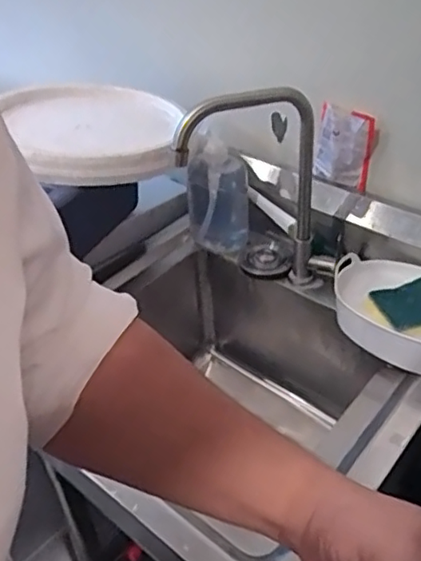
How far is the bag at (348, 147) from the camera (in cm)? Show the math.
Endpoints: (351, 111), (336, 184)
Physical size: about 10.4 cm
Apparent size = sqrt((351 - 336)^2 + (184 - 111)^2) = 75 px
Focal length: about 590 px
Distance from the camera = focal length * physical size / apparent size = 590 * 10.4 / 75 = 81.8 cm
